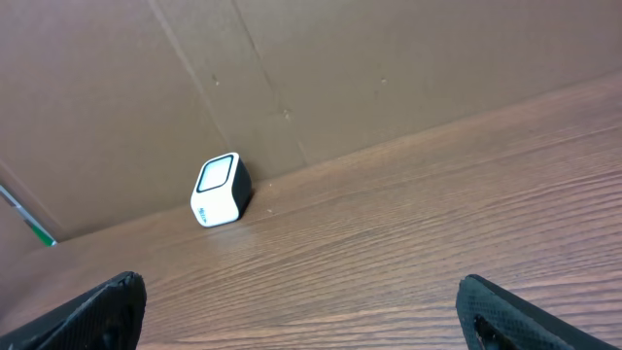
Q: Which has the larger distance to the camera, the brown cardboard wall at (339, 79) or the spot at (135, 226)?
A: spot at (135, 226)
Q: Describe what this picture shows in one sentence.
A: A small white and black box-shaped object sits on a brown wood-grain surface near a plain brownish wall, with the dark tips of a gripper at the bottom of the view.
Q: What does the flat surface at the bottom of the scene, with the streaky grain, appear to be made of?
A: Wood or wood-look laminate
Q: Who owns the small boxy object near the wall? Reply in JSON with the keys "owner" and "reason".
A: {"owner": null, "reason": "The photo can't show who owns the object."}
